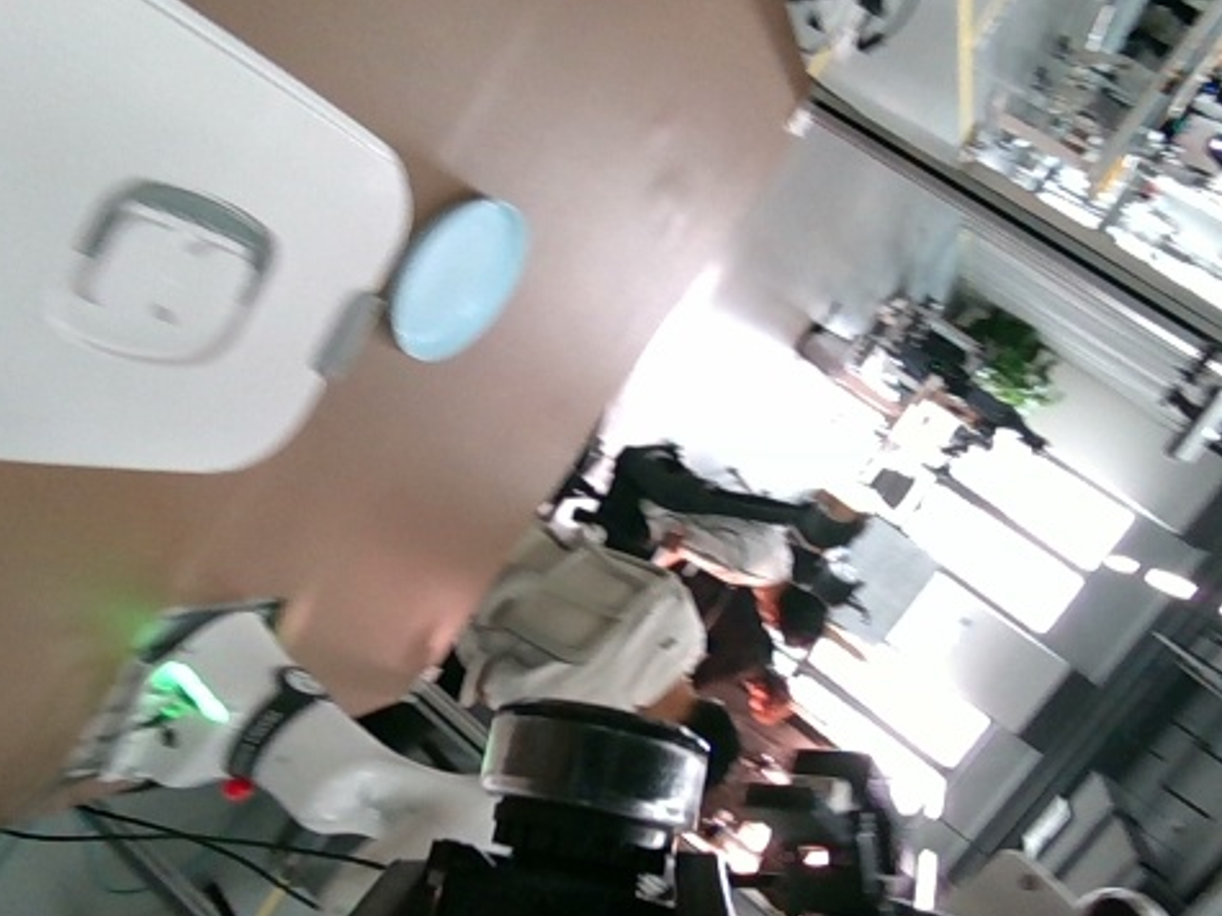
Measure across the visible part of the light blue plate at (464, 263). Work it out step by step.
True size ≈ 17.8 cm
Edge pixels: (417, 358), (495, 201)
Size in pixels = √((495 - 417)² + (358 - 201)²) = 175 px
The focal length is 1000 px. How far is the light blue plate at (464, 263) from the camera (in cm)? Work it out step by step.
Distance from the camera = focal length · true size / size in pixels = 1000 · 17.8 / 175 = 101.7 cm
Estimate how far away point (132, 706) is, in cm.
102.0
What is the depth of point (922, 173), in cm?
144.5
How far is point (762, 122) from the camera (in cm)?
142.7
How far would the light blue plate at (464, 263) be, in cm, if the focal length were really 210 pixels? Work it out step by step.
Distance from the camera = focal length · true size / size in pixels = 210 · 17.8 / 175 = 21.4 cm
